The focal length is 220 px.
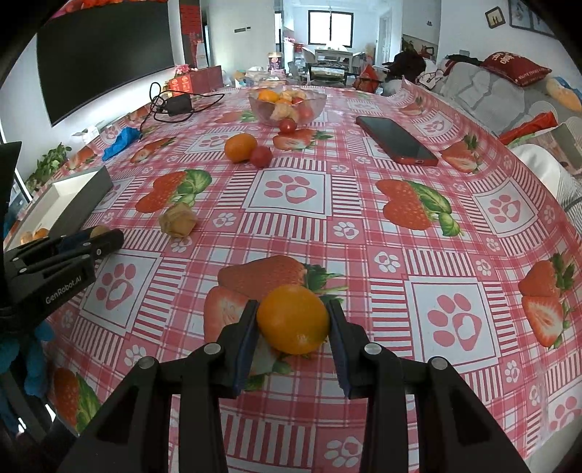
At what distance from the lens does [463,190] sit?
21.2cm

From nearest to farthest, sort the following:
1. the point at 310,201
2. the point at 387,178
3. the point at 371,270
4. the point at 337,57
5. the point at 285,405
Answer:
the point at 285,405 → the point at 371,270 → the point at 310,201 → the point at 387,178 → the point at 337,57

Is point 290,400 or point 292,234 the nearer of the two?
point 290,400

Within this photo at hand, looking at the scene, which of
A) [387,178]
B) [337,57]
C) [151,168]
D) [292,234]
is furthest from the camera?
[337,57]

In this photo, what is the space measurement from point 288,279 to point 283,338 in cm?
5.0

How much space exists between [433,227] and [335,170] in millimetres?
116

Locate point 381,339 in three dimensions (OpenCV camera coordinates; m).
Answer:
(0.051, 0.052, 0.115)

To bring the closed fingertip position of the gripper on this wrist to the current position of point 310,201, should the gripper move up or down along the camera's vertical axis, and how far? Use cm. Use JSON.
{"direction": "up", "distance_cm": 7.8}

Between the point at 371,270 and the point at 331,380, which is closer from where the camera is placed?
the point at 331,380

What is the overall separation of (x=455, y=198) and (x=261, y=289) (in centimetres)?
22.7

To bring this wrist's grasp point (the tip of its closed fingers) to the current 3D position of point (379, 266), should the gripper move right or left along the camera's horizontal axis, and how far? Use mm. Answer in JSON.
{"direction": "right", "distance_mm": 59}

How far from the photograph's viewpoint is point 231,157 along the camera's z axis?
225 millimetres

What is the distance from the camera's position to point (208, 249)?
15.8cm

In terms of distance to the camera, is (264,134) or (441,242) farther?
(264,134)

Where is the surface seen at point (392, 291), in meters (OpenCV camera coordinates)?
(0.064, 0.028, 0.135)

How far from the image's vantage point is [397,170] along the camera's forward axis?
233mm

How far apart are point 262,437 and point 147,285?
0.411 ft

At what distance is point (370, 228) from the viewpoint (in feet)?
0.561

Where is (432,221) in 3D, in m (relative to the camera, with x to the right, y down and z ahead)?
(0.128, -0.025, 0.177)

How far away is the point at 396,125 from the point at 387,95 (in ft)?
7.386

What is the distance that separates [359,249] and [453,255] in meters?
0.085

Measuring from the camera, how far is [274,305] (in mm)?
102

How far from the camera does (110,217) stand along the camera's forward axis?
0.189 metres

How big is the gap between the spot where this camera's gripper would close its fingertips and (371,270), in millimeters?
59

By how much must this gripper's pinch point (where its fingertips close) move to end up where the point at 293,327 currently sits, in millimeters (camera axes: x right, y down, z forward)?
(-1, -1, -34)

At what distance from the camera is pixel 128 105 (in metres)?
1.501

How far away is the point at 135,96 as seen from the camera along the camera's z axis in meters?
1.538
